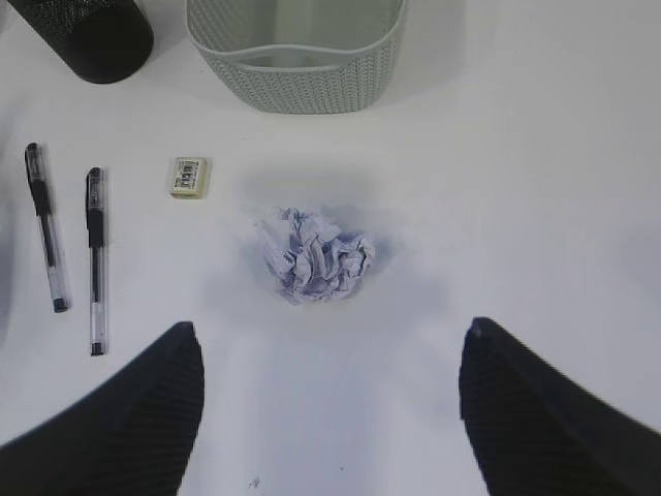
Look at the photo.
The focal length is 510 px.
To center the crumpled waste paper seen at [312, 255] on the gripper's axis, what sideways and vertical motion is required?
0.6 centimetres to the left, 7.8 centimetres down.
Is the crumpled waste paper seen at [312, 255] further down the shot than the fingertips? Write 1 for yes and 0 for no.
0.
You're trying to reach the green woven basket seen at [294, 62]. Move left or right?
Left.
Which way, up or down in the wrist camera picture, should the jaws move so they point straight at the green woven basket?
Up.
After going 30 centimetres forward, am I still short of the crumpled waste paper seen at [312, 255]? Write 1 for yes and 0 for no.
0
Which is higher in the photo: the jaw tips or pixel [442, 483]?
The jaw tips.
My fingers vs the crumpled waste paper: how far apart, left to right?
0.6 centimetres to the left.
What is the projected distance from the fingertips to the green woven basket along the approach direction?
~24.7 centimetres.
